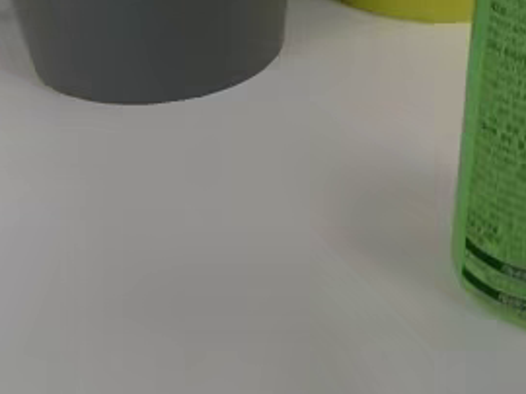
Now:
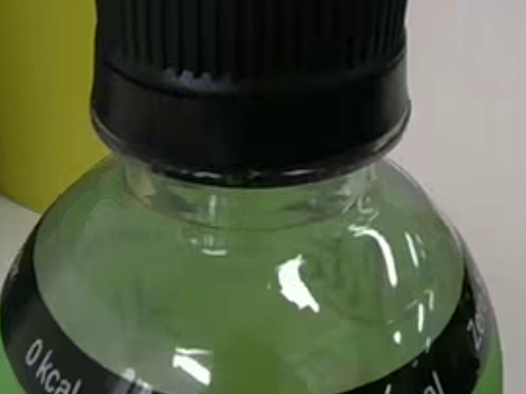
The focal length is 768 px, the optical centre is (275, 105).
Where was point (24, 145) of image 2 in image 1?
out of view
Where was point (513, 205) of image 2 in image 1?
out of view
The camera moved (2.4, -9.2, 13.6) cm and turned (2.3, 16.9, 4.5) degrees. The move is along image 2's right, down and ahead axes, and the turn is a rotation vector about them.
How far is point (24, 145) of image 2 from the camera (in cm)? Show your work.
Same point in image 1: out of view, so can't triangulate
Estimated depth ≈ 35.2 cm
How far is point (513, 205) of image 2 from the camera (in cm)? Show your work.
Same point in image 1: out of view, so can't triangulate
Estimated depth ≈ 38.8 cm
